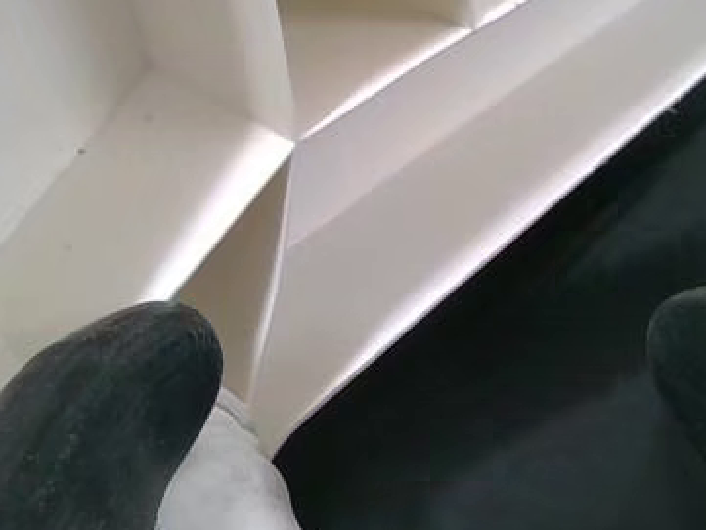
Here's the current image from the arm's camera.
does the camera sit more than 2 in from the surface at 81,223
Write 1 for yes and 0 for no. 1
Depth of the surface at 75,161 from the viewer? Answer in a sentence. The z-distance from the camera to the surface at 75,161 is 11.6 cm.
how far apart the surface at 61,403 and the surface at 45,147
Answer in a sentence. A straight line from the surface at 61,403 to the surface at 45,147 would be 5.3 cm long.
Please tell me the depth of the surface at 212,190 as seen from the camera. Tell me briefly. The depth of the surface at 212,190 is 11.1 cm.
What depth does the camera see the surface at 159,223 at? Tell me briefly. The surface at 159,223 sits 11.0 cm from the camera.
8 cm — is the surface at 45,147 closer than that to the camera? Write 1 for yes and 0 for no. 0
